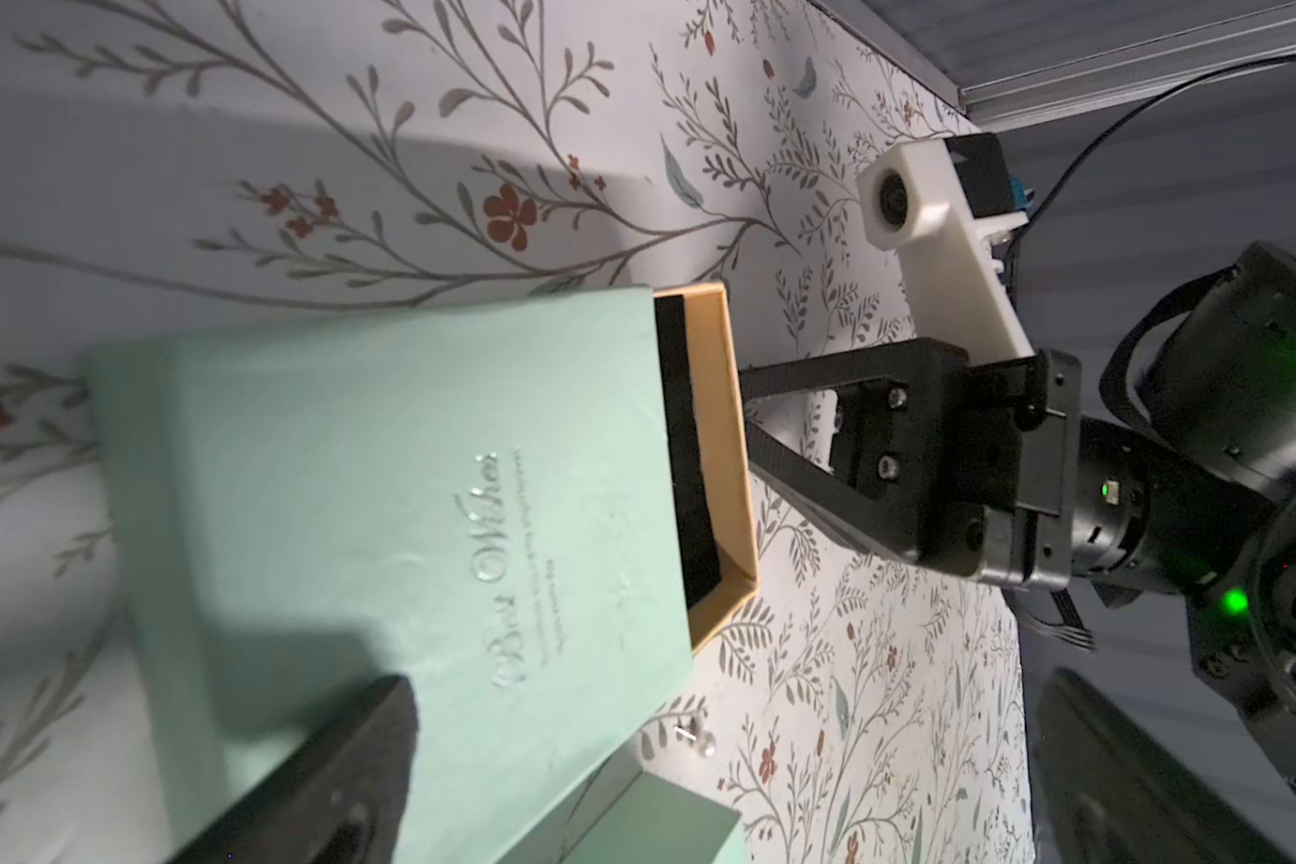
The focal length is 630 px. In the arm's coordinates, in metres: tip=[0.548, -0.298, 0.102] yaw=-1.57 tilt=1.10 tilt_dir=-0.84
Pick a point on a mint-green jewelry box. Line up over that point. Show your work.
Mint-green jewelry box: pixel (393, 491)
Going straight down, the gripper lands at: (540, 659)
Gap right in the image ≈ -0.031 m
Gap up in the image ≈ 0.030 m
Image right, in the arm's axes = (cos(yaw), sin(yaw)) = (cos(-1.57), sin(-1.57)) = (0.001, -1.000)
Image up, in the arm's axes = (-sin(yaw), cos(yaw)) = (1.000, 0.001)
Move = gap right * image right + gap up * image up = -0.031 * (0.001, -1.000) + 0.030 * (1.000, 0.001) = (0.030, 0.031) m
New position = tip + move = (0.548, -0.298) + (0.030, 0.031) = (0.578, -0.267) m
Length of the move = sqrt(0.030^2 + 0.031^2) = 0.043 m
Lined up already (within 0.02 m)? 0.043 >= 0.02, so no
